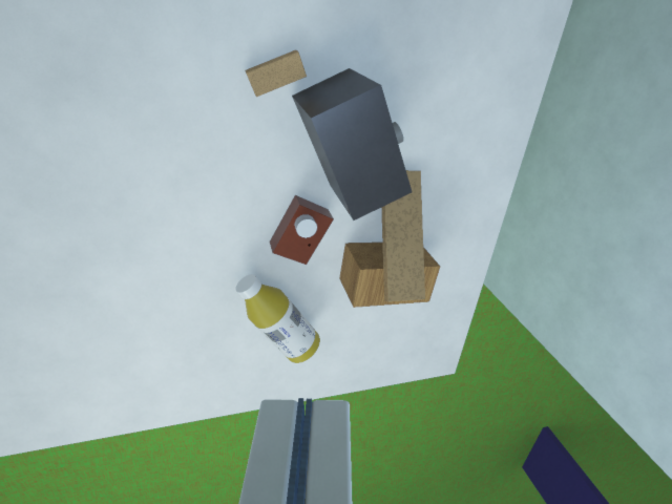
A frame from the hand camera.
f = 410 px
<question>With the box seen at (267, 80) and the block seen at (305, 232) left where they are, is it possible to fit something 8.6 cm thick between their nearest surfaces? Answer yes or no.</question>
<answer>Yes</answer>
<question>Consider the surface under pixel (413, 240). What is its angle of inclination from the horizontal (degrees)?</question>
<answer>33 degrees</answer>
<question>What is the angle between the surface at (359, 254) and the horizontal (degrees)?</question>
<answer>90 degrees</answer>
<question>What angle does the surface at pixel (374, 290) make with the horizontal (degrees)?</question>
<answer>0 degrees</answer>
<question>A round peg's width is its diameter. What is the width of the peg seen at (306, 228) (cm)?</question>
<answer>2.5 cm</answer>
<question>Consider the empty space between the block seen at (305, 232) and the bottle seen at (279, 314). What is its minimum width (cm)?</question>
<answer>4.0 cm</answer>
